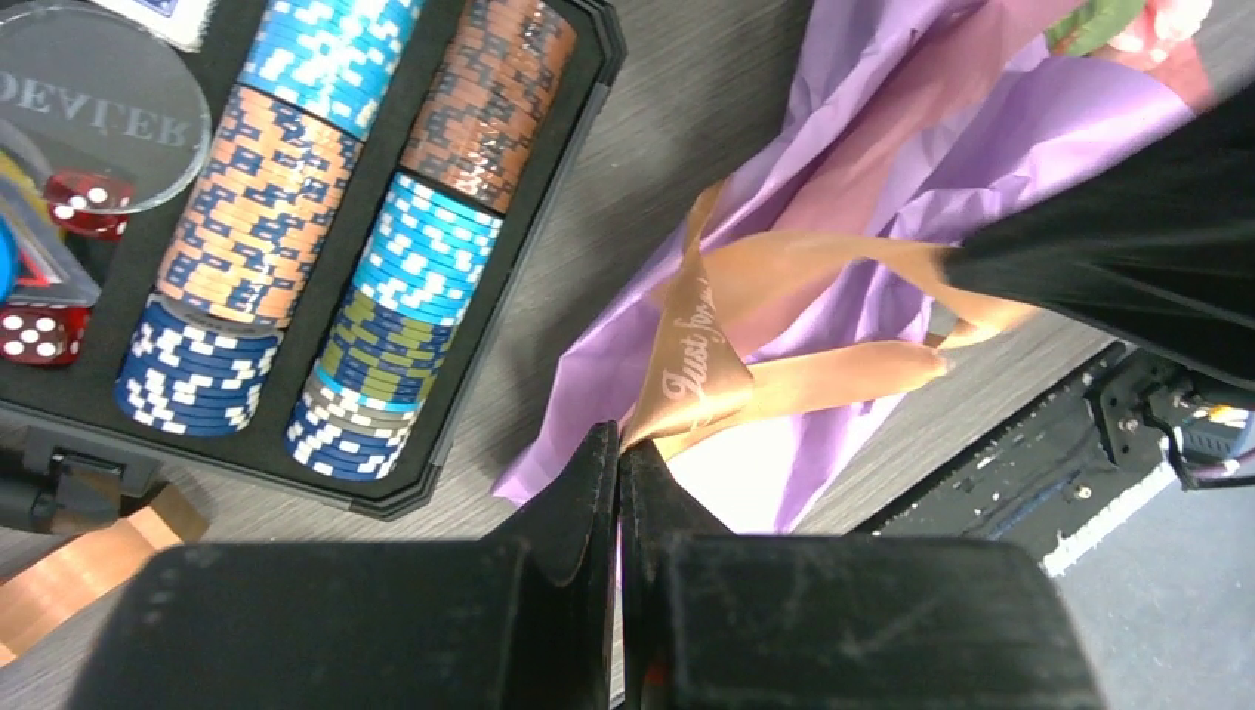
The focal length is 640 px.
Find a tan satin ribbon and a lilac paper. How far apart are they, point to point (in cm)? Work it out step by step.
Tan satin ribbon: at (98, 561), depth ≈ 24.6 cm
Lilac paper: at (1069, 111), depth ≈ 27.0 cm
Difference across the image ≈ 43.5 cm
Depth difference = 27.0 − 24.6 = 2.4 cm
Distance = √(difference across the image² + depth difference²) = √(43.5² + 2.4²) = 43.6 cm
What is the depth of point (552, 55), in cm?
21.6
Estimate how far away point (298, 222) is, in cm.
20.0
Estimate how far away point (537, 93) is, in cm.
21.8
